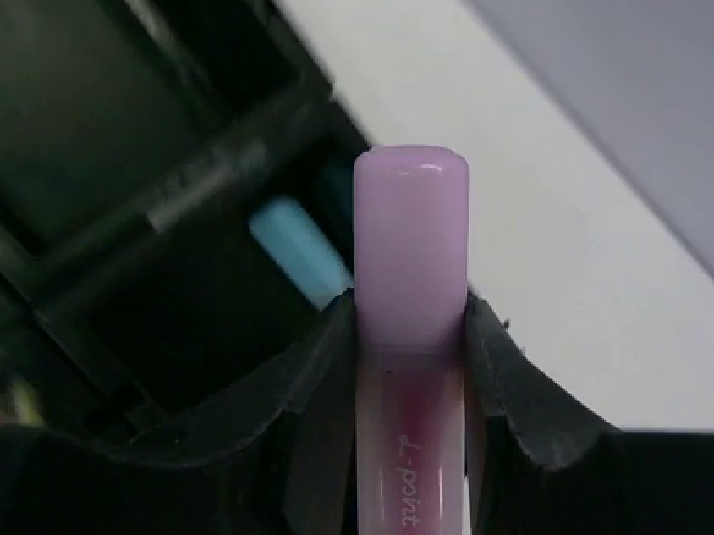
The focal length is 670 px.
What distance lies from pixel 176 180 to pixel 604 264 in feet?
0.914

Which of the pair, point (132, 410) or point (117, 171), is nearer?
point (132, 410)

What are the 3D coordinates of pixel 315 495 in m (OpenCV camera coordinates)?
(-0.005, 0.032, 0.095)

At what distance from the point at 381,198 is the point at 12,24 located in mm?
201

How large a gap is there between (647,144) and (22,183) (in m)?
0.315

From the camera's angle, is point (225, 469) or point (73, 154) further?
point (73, 154)

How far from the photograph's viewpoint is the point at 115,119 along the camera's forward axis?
27.7 centimetres

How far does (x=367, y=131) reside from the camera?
0.329 meters

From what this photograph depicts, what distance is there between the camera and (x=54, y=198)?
270mm

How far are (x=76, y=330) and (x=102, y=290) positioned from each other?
13mm

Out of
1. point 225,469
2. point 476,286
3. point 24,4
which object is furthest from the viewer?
point 476,286

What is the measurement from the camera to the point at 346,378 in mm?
122

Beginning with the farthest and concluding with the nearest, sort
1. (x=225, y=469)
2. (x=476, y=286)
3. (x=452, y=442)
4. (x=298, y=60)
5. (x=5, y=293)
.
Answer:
1. (x=476, y=286)
2. (x=298, y=60)
3. (x=5, y=293)
4. (x=452, y=442)
5. (x=225, y=469)

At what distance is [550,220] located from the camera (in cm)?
37.7

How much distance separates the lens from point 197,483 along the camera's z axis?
0.052 m

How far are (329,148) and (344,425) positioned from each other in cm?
13.9

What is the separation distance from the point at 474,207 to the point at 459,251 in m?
0.222

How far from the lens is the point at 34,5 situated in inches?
10.42

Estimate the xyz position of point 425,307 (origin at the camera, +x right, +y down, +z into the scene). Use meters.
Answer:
(0.014, 0.008, 0.137)

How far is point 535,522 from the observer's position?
49 millimetres

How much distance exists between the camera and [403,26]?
337mm

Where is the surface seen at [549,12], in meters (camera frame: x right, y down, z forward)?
(0.100, -0.132, 0.329)
